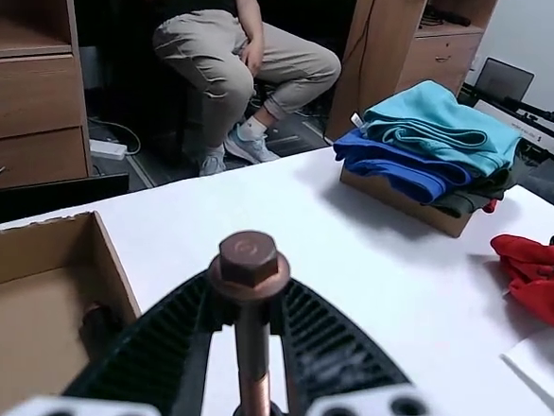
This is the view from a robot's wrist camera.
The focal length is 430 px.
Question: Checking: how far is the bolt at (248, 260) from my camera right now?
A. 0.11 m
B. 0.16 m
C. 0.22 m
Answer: A

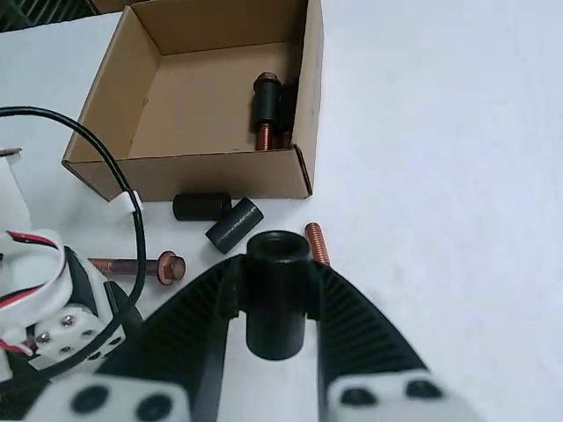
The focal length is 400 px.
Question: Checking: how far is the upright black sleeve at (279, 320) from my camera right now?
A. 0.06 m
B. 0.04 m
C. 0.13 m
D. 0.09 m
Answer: C

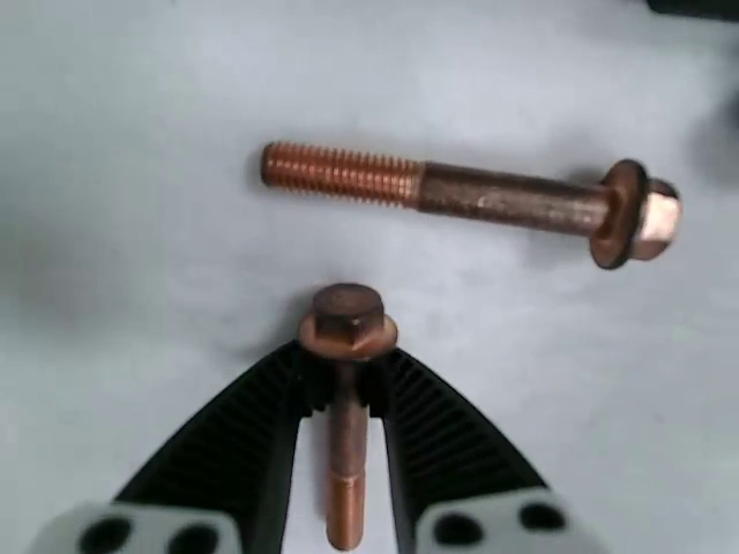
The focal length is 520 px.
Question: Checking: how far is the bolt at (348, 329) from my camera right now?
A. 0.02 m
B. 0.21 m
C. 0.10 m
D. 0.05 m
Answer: C

